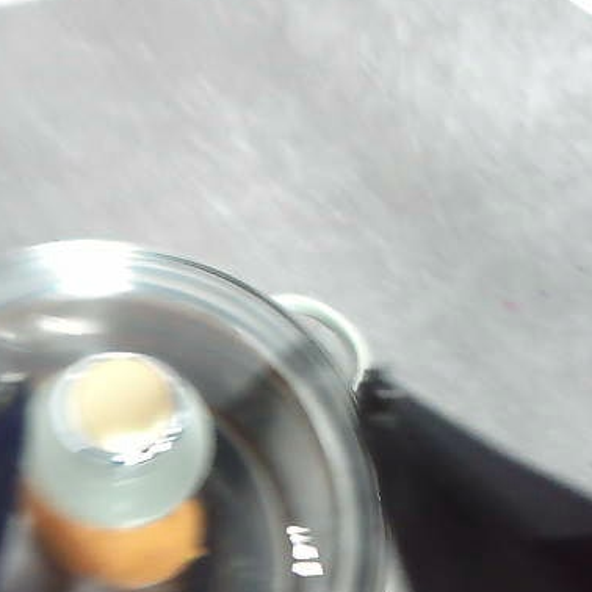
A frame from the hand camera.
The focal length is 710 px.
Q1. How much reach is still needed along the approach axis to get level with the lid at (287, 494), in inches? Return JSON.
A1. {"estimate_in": 7.8}

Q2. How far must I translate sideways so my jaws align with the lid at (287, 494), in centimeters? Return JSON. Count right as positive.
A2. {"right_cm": 5.1}

